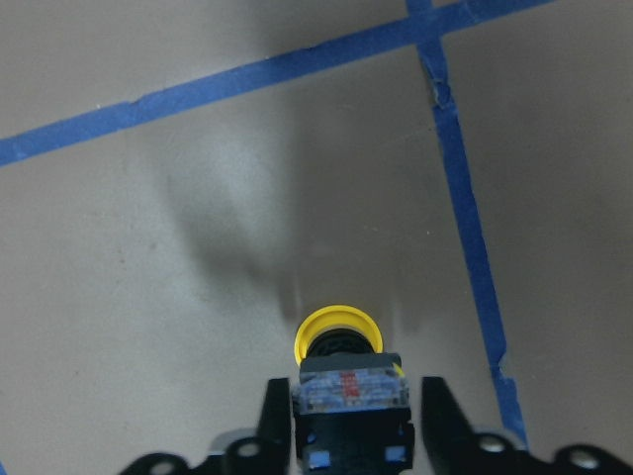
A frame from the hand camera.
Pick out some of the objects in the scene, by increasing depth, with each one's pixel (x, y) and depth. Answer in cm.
blue tape: [425, 23]; 18.0 cm
blue tape: [445, 112]; 18.8 cm
yellow round object: [333, 317]; 19.8 cm

